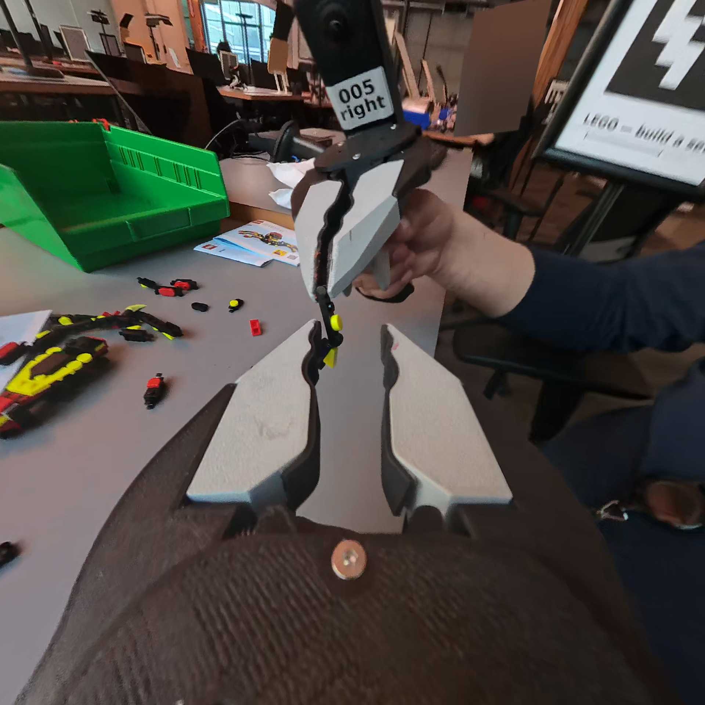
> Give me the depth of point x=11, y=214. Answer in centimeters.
approximately 34.2 centimeters
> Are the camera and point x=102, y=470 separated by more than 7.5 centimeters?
yes
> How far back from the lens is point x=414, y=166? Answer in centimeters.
approximately 16.7 centimeters
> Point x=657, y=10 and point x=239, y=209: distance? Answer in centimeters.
approximately 60.2 centimeters
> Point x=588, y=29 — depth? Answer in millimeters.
approximately 4441 millimeters
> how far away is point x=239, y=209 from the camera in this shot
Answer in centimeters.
approximately 49.2 centimeters
